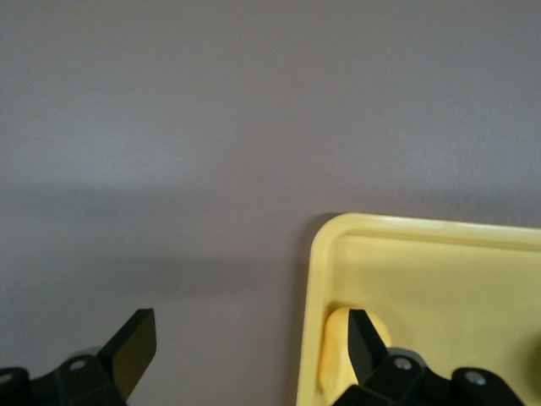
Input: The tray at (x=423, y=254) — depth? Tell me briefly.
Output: 30.8 centimeters from the camera.
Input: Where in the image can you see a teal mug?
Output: There isn't a teal mug in this view.
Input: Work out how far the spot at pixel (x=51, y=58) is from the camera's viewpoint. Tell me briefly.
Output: Maybe 31.7 centimeters.
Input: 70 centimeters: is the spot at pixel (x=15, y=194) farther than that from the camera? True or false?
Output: false
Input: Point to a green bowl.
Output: I don't see a green bowl.
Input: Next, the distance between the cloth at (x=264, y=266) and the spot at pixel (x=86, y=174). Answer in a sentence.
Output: I can't see the cloth here.
